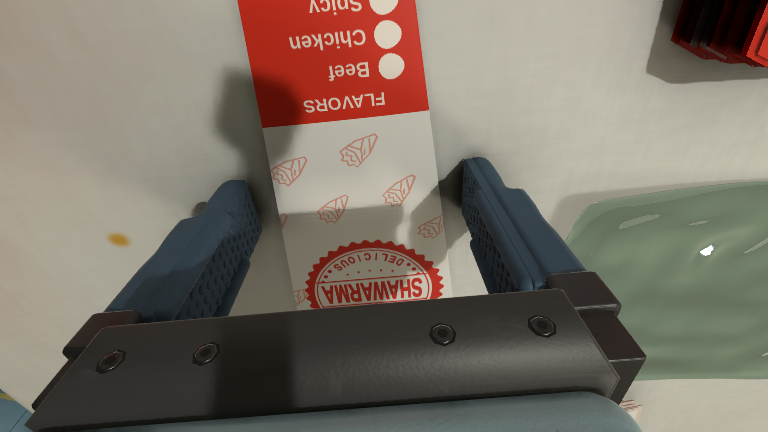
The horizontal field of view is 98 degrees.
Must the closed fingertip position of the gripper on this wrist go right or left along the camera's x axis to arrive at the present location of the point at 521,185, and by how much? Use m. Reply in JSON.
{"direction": "right", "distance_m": 0.075}

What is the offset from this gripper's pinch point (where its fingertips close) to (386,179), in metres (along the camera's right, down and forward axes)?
(0.013, -0.007, -0.005)

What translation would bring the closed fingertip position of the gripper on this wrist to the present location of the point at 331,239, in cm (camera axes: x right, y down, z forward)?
(-1.4, 2.1, 1.2)

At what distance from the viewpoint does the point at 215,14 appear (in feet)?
0.373

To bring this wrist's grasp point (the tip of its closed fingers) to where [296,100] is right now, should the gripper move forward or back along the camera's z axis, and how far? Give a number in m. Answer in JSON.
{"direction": "back", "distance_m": 0.025}

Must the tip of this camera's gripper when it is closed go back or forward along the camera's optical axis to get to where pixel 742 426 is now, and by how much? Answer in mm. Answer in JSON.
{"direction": "forward", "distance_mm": 142}

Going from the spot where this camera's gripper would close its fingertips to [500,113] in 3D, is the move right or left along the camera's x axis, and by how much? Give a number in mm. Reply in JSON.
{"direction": "right", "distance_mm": 59}

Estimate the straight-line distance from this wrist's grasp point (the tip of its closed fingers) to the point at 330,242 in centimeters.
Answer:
3.0

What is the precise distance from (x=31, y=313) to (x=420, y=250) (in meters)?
0.223

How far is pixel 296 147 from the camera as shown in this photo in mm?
138

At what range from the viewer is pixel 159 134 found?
0.446 ft

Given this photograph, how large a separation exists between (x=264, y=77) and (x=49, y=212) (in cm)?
12.5

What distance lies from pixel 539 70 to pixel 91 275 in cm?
23.5

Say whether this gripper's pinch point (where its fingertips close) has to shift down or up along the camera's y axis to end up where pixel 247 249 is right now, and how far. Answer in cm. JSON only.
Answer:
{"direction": "down", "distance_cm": 2.3}

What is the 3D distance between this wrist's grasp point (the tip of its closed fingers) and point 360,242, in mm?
26

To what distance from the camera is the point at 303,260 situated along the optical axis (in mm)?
172

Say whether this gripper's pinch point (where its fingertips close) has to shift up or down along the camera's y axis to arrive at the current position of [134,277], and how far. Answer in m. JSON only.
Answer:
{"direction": "down", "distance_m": 0.027}

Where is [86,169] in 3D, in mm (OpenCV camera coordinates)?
(-127, -20, 143)

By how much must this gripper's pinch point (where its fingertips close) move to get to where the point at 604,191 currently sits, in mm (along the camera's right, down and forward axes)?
(115, -2, 4)

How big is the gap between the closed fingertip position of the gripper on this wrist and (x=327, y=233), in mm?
26
